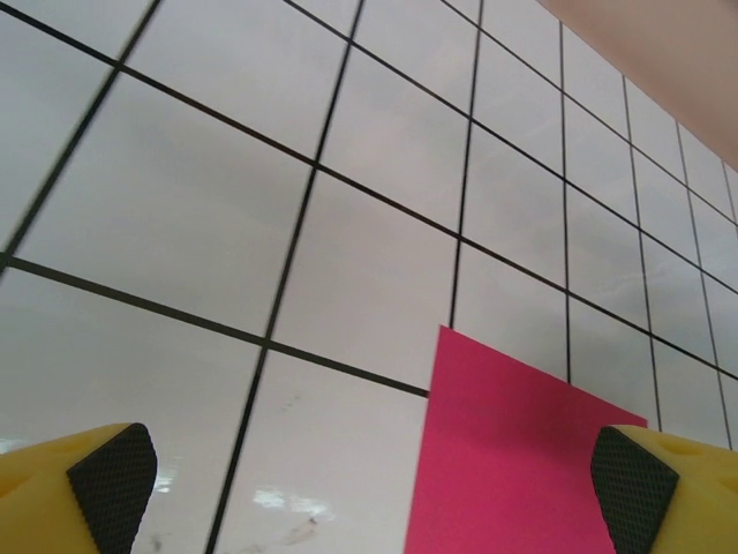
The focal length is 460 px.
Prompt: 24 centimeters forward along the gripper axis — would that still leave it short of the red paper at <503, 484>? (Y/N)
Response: N

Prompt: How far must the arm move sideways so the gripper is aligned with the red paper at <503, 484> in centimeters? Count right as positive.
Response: 7

